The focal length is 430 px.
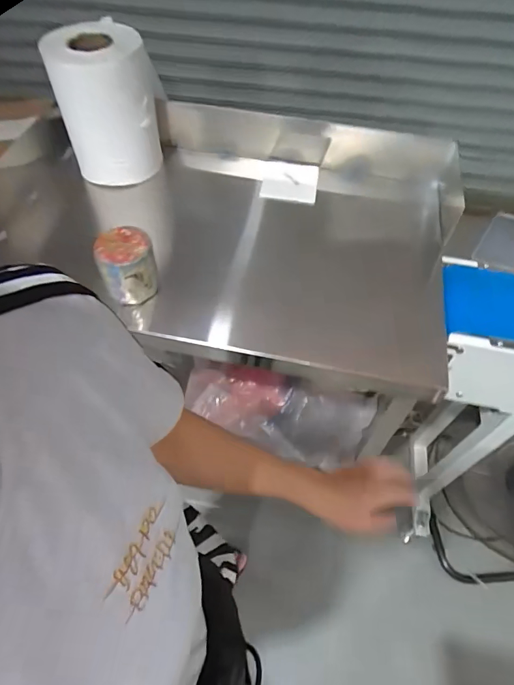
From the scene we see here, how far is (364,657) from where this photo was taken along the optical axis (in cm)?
125.6

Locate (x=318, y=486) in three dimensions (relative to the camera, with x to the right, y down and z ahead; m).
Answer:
(0.071, 0.166, 0.501)

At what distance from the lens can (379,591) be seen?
1.34 meters

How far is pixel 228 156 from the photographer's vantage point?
0.95 meters

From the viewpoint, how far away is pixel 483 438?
0.95m

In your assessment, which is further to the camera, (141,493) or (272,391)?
(272,391)

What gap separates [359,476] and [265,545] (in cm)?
90.7

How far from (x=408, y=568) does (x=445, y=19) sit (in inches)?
82.17

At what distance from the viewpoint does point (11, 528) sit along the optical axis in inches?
7.33

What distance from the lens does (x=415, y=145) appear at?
0.86 metres

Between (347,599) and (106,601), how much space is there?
135.3 centimetres

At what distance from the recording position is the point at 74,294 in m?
0.24

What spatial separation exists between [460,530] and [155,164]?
1.34 metres

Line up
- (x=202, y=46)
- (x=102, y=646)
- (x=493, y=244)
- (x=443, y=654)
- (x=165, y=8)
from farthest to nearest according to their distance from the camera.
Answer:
(x=443, y=654)
(x=493, y=244)
(x=202, y=46)
(x=165, y=8)
(x=102, y=646)

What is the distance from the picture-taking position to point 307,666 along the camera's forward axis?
127.0 centimetres

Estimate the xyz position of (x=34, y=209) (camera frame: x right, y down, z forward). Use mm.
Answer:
(-421, -253, 820)

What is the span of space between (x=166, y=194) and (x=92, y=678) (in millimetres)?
779

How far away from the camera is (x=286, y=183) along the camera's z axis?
0.89 meters

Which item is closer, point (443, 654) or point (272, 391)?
point (272, 391)

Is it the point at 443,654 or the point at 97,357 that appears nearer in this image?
the point at 97,357

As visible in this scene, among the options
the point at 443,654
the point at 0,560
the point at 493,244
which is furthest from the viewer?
the point at 443,654

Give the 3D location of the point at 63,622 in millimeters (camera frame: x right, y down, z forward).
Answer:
(-90, 130, 201)

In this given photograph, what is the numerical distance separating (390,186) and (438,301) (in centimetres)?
26.7
